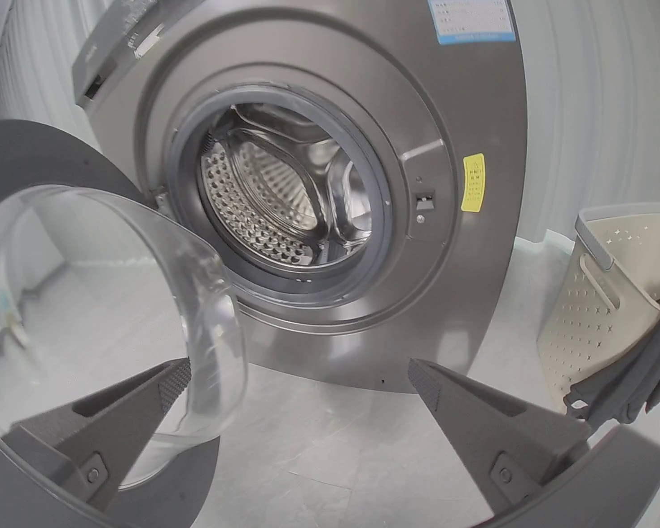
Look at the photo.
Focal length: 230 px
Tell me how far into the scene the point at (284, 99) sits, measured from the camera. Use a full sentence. From where the picture was taken, the point at (284, 99) is about 19 cm away.
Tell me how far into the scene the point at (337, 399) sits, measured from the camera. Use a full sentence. From where the picture was taken, the point at (337, 399) is about 53 cm away.
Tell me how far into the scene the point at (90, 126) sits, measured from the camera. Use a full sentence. From where the picture was taken, the point at (90, 126) is about 24 cm away.
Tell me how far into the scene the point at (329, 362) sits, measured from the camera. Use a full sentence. From where the picture was taken, the point at (329, 362) is about 47 cm away.
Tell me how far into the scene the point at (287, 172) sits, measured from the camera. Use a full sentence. From where the picture was taken, the point at (287, 172) is about 55 cm away.
